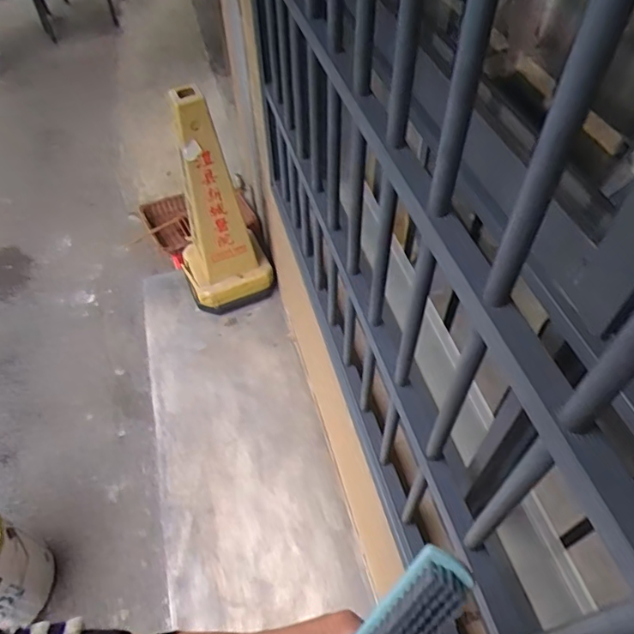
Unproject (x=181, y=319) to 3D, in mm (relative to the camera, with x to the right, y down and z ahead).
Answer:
(-498, 10, 1867)

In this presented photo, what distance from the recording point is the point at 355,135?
0.645 meters

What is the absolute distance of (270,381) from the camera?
173.4 centimetres

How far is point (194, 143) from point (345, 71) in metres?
0.949

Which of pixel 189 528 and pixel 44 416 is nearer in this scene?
pixel 189 528

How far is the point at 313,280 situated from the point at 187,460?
749 millimetres

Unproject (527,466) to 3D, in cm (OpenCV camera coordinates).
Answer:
(16.0, 11.3, 38.6)

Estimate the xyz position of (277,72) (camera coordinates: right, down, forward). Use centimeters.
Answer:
(-8.1, -50.2, 104.6)

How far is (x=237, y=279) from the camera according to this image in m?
1.788

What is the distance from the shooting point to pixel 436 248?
1.542ft

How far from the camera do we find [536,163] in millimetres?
286

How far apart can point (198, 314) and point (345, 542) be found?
93.9cm

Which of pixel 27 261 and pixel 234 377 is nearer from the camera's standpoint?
pixel 234 377

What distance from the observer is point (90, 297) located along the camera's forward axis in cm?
220.2

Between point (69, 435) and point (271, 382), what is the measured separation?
0.740 meters

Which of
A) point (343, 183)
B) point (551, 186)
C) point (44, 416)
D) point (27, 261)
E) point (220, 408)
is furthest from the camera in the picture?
point (27, 261)

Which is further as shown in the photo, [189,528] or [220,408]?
[220,408]

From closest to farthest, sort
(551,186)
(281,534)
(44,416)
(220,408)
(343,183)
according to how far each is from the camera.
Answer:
(551,186) → (343,183) → (281,534) → (220,408) → (44,416)

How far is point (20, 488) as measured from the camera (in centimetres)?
168.8

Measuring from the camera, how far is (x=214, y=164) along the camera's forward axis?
4.890 feet

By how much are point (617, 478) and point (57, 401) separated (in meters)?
1.922

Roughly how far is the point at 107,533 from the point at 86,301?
103.7 centimetres

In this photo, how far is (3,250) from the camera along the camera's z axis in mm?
2453
